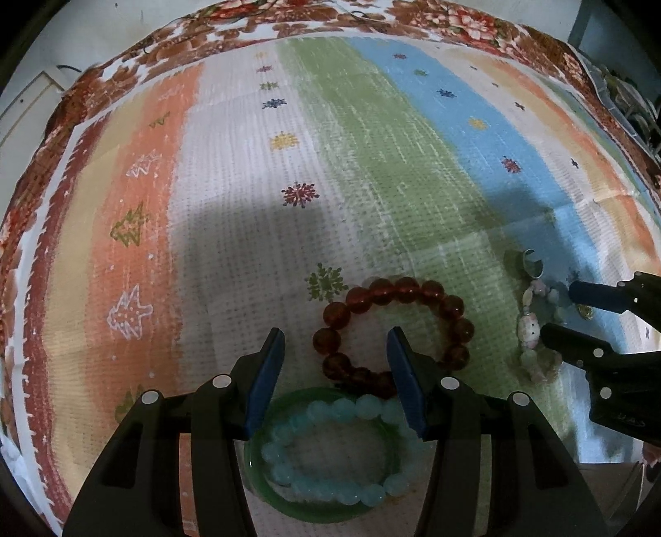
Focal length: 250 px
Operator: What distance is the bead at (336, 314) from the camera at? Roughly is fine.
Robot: about 12 cm
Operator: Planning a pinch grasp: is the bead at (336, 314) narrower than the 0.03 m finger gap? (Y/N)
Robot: Y
